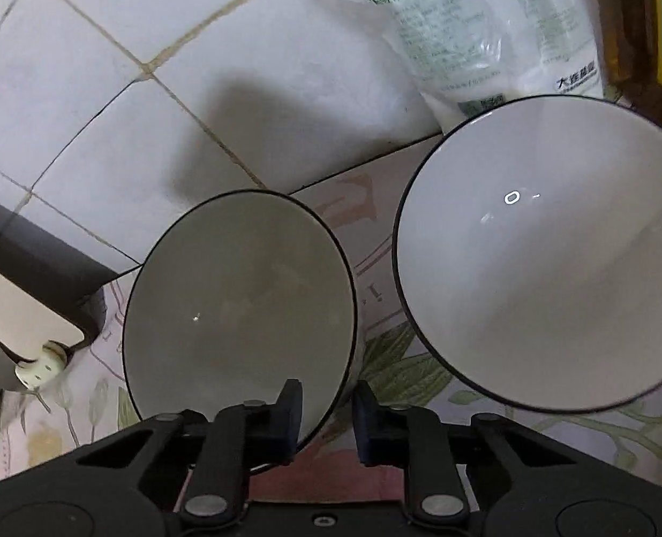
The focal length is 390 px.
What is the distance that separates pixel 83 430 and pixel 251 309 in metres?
0.25

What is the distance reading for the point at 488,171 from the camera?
0.484ft

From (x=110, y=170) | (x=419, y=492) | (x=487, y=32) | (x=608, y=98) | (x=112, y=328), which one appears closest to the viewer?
(x=419, y=492)

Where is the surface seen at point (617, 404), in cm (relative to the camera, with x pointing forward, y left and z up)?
(8.1, -7.6, -3.4)

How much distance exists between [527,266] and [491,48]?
0.10 metres

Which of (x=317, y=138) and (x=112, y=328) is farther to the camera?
(x=112, y=328)

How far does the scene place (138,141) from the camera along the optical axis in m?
0.23

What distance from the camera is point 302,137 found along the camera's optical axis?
0.25 meters

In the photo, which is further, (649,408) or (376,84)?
(376,84)

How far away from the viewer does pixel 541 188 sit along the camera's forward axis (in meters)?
0.14

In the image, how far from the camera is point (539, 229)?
0.491 feet

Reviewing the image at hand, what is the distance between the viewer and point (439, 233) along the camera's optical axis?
5.75 inches

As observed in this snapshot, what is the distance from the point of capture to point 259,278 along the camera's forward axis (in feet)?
0.53

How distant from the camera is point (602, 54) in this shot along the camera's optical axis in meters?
0.17

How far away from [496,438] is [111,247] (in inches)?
13.38

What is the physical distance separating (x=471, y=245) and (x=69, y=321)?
1.085ft

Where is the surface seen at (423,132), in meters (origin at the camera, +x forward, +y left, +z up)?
(0.244, -0.060, 0.089)

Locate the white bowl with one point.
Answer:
(562, 262)
